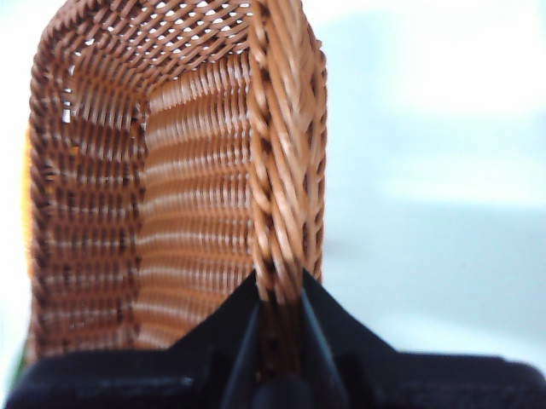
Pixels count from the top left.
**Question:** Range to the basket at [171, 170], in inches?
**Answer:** 9.8in

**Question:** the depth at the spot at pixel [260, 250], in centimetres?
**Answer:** 11.3cm

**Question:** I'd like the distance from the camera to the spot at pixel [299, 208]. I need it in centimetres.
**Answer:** 11.5cm

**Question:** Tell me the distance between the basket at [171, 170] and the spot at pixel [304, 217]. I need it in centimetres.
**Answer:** 15.4cm

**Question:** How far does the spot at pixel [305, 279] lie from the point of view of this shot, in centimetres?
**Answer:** 11.9cm

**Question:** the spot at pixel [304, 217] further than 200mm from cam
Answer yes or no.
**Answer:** no

